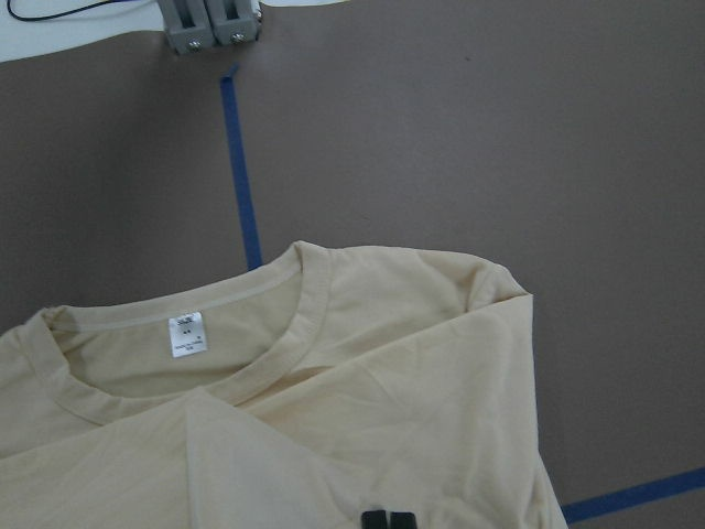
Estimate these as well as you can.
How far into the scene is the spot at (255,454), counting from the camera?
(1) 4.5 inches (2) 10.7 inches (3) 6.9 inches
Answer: (2) 10.7 inches
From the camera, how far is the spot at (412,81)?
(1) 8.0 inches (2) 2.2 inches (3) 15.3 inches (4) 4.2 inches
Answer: (3) 15.3 inches
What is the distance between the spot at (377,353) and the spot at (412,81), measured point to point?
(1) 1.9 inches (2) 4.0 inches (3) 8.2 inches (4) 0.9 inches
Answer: (3) 8.2 inches
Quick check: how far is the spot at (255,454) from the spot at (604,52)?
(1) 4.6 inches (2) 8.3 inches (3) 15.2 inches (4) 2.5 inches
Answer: (3) 15.2 inches
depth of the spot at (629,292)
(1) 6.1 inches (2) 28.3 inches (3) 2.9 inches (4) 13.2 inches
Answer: (4) 13.2 inches
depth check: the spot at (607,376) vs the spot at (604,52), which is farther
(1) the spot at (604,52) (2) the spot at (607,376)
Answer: (1) the spot at (604,52)
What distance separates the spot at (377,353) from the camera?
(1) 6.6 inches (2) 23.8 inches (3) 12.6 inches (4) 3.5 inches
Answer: (3) 12.6 inches
